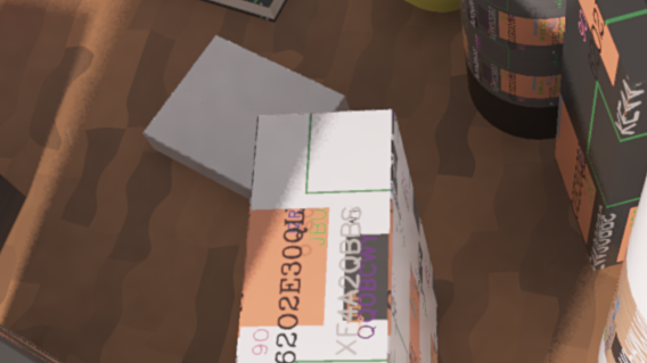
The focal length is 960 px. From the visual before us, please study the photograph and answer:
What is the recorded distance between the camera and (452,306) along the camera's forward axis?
1.771 feet

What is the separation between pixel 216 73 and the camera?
610mm

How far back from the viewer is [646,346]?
380 mm

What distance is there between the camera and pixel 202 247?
1.919ft

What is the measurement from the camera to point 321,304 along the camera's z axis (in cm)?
33.2

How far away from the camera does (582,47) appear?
1.363 ft

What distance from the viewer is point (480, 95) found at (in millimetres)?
565

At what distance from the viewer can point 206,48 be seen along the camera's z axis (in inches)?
24.38

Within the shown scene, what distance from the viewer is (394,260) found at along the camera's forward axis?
34.5 cm
